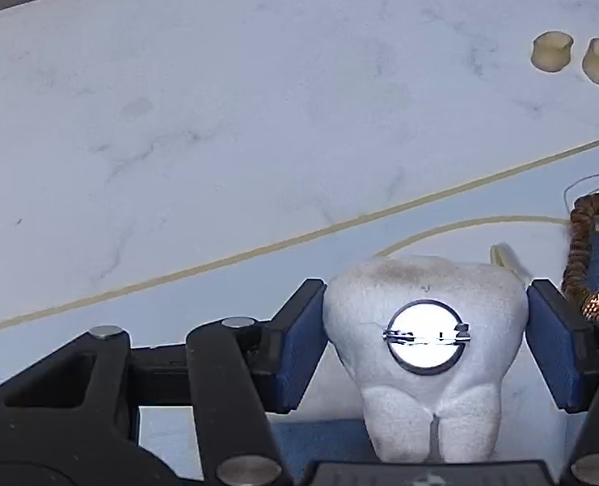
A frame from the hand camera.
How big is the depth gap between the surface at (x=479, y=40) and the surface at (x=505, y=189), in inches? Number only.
3.2
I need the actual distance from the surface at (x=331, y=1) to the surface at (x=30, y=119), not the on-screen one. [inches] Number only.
9.3
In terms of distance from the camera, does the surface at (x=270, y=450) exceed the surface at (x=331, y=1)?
no
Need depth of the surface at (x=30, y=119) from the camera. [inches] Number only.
14.6
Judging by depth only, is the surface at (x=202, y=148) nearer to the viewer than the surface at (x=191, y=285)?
no
